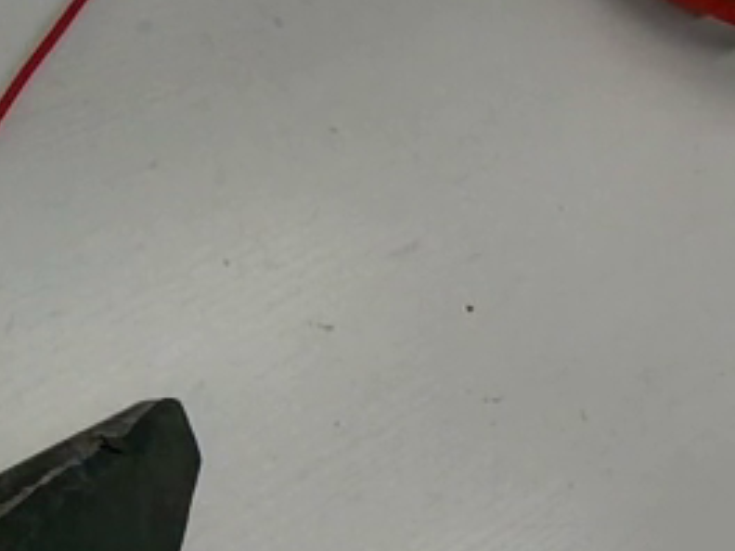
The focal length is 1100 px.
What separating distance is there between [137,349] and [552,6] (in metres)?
0.197

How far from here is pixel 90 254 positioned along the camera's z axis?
310mm

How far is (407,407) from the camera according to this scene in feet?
1.075

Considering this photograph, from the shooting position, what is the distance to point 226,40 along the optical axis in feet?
1.131

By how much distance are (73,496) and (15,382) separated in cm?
18.3

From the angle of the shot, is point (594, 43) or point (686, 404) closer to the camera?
point (686, 404)

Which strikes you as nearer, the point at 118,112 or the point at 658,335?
the point at 118,112

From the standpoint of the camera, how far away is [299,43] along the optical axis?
354mm

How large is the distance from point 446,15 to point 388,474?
0.525 ft

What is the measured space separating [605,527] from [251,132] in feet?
0.539

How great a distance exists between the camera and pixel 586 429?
34.7 centimetres

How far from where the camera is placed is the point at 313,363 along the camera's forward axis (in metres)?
0.322

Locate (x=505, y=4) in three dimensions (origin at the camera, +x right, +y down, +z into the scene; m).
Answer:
(0.050, -0.096, 0.389)

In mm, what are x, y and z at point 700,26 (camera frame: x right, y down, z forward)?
(131, -99, 421)

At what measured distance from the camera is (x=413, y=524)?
31.7 cm

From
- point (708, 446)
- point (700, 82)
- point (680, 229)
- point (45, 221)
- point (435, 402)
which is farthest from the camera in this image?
point (700, 82)

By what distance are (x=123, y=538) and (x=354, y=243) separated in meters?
0.212

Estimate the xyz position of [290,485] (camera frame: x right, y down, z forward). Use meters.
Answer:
(-0.021, 0.058, 0.308)

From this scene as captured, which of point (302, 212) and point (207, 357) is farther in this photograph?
point (302, 212)

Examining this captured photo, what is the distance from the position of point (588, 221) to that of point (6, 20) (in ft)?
0.623

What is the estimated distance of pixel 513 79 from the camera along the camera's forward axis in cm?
38.0

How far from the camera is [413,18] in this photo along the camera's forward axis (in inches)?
14.67

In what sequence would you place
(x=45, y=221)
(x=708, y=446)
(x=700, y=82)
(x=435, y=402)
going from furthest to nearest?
(x=700, y=82) > (x=708, y=446) > (x=435, y=402) > (x=45, y=221)
